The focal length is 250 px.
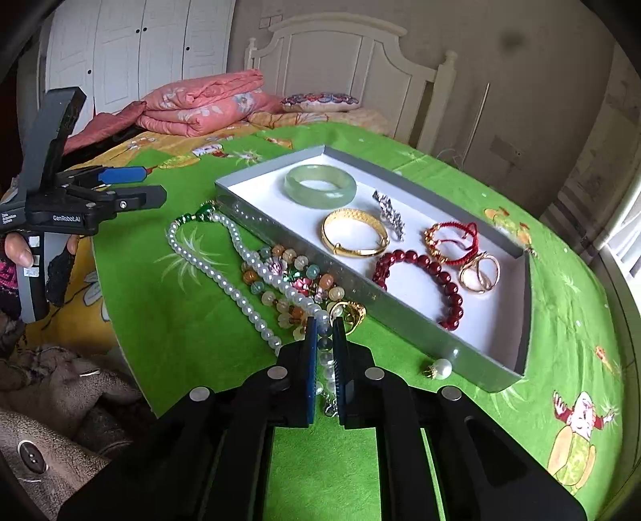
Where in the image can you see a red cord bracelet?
(452, 240)

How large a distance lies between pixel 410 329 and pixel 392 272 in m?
0.061

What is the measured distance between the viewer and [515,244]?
0.209 metres

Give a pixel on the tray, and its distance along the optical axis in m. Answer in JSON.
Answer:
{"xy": [401, 316], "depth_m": 0.141}

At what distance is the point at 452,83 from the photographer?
76.5cm

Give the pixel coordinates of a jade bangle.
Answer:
(321,185)

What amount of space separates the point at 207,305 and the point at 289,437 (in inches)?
3.87

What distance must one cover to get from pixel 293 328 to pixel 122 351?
120 millimetres

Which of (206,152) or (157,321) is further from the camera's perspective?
(206,152)

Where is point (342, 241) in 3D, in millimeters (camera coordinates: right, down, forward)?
(18, -21, 212)

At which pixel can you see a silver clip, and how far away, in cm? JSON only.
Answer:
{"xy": [388, 211], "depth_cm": 23.4}

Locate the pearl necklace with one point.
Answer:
(241, 297)

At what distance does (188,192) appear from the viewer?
24.7 cm

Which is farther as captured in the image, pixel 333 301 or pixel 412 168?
pixel 412 168

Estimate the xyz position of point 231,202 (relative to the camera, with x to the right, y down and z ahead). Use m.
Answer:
(-0.079, -0.055, 0.201)

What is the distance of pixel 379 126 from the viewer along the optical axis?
102.6 cm

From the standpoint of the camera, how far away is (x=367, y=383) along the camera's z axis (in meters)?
0.073

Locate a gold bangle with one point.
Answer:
(354,232)

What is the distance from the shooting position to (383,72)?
0.931 m

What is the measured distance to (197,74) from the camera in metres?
1.462

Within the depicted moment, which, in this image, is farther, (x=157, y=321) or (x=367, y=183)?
(x=367, y=183)

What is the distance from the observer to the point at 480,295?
0.188 metres

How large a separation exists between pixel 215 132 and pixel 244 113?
0.200 meters
